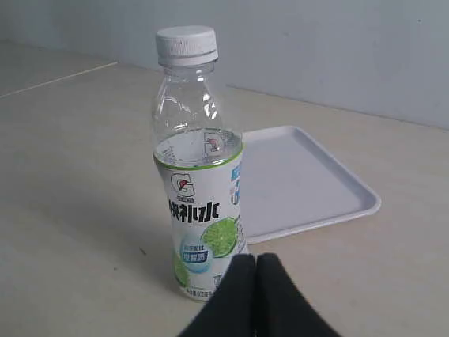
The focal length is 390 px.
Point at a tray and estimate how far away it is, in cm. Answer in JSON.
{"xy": [305, 182], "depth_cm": 48.4}
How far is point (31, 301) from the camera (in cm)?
34.2
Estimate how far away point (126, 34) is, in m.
0.870
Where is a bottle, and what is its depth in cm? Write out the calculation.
Position in the image: (198, 191)
Edges: (155, 164), (241, 161)
Size in the image = sqrt((241 - 155)^2 + (164 - 161)^2) = 86 px
Actual size ≈ 6.1 cm
Depth = focal length * actual size / size in the image = 390 * 6.1 / 86 = 27.7 cm
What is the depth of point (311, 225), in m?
0.411
